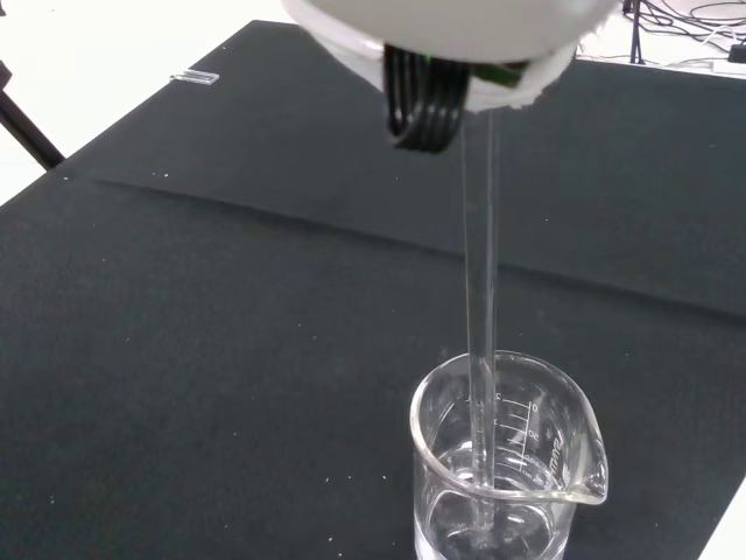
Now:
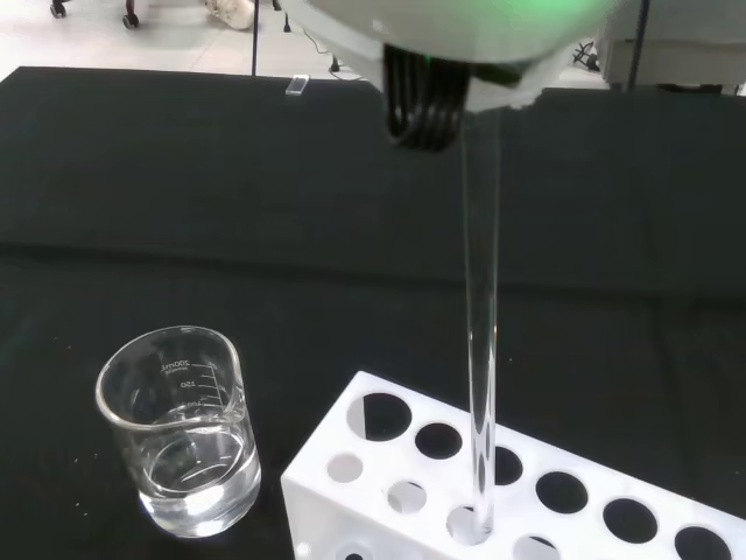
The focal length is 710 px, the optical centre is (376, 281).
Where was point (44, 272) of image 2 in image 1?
[287, 244]
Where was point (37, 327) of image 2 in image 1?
[282, 306]
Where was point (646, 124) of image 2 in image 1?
out of view
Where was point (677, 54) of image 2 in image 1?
out of view
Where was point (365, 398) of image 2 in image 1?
out of view
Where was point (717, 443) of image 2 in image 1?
out of view
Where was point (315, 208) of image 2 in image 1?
[591, 208]
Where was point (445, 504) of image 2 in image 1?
out of view
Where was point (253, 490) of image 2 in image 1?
out of view
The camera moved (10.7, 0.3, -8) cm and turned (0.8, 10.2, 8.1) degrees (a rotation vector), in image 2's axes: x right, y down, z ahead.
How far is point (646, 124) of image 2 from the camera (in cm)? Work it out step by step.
Match in image 1: out of view, so can't triangulate
Estimated depth ≈ 71.5 cm
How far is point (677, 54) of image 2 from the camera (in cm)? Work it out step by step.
Match in image 1: out of view, so can't triangulate
Estimated depth ≈ 203.7 cm
